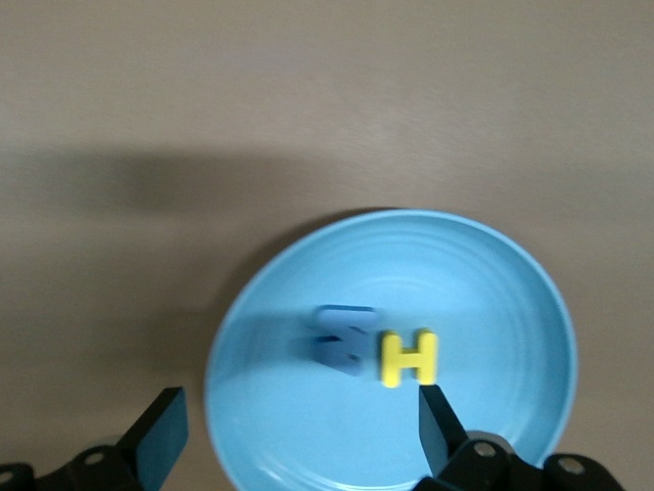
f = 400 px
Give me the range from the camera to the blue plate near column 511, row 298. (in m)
Looks like 0.218 m.
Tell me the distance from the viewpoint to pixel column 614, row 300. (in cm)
The camera is 23.8 cm from pixel column 614, row 300.
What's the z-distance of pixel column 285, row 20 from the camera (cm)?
It's 19.0 cm away.
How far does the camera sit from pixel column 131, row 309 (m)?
Close to 0.208 m.
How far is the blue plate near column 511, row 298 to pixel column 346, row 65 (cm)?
roughly 15.2 cm
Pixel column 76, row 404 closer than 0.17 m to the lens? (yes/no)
No.
